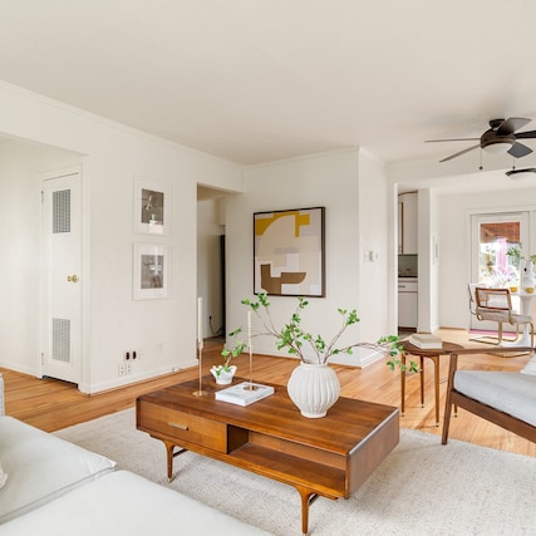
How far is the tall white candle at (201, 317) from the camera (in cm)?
225.6
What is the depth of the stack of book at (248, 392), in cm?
217.2
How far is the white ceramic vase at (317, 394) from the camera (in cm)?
187.4
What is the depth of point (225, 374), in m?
2.43
